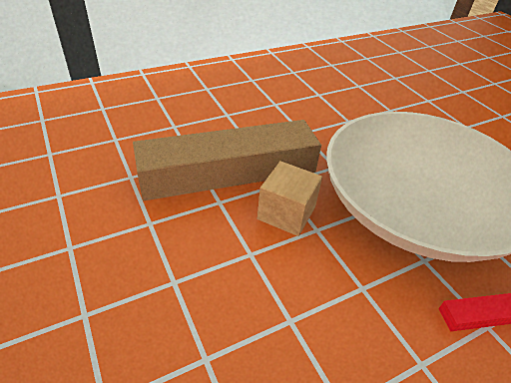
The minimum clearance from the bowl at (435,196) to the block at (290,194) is 0.5 centimeters.
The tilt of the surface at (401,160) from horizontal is 28 degrees.
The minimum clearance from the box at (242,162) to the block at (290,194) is 1.4 centimeters.
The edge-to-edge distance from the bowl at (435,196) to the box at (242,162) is 0.8 centimeters.
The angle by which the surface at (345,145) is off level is 58 degrees.
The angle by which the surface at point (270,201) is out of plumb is 0 degrees.
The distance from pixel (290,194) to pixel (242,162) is 5.2 centimeters.
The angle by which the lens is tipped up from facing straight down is 46 degrees.
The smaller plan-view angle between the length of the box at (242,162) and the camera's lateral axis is 17 degrees.
